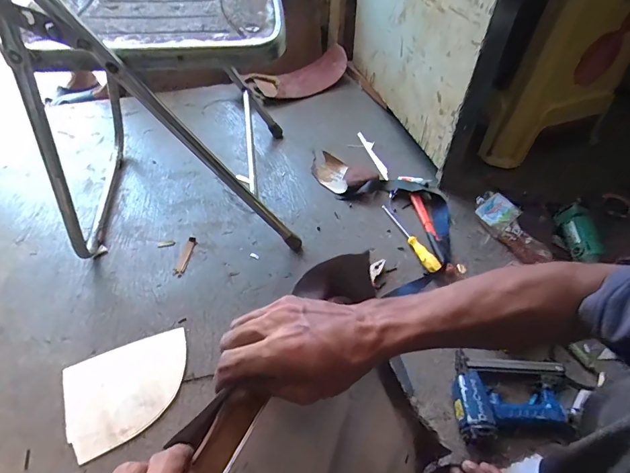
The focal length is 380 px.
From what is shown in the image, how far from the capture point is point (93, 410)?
0.593 metres

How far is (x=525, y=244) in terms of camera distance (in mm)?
795

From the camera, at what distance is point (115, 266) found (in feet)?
2.501

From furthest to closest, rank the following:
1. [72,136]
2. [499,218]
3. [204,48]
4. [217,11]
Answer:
[72,136]
[499,218]
[217,11]
[204,48]

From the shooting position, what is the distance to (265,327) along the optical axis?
0.291 m

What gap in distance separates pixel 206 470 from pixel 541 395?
0.578m

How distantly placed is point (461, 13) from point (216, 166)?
0.530m

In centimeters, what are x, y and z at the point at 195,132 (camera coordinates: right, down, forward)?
(-32.5, -28.5, 102.7)

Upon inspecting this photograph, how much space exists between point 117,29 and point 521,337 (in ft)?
2.013

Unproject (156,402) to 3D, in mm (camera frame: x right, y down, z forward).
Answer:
(-257, 268, 610)

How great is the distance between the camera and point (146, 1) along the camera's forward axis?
58.8 cm

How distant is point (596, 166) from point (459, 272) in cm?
54.1

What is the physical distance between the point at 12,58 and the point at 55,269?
443mm

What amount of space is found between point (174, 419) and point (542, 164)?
1.016 meters

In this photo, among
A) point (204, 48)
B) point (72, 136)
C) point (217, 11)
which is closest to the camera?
point (204, 48)

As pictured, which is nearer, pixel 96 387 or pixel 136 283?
pixel 96 387

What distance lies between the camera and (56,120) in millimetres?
1055

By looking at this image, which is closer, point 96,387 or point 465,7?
point 96,387

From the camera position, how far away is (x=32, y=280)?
0.734 m

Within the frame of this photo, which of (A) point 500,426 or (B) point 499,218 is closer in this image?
(A) point 500,426

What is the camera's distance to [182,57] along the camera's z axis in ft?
1.652

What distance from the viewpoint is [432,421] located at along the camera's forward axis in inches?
23.89

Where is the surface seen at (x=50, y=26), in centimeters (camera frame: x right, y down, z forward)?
(-29.2, -23.2, 41.5)
